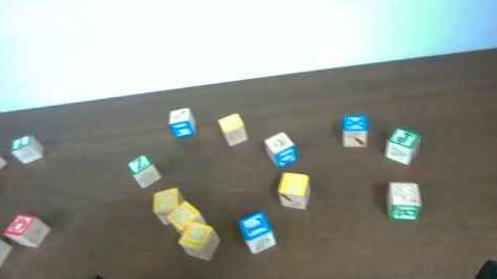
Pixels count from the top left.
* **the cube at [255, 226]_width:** 31 millimeters
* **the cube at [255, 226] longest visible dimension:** 43 millimeters
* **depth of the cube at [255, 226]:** 381 millimeters
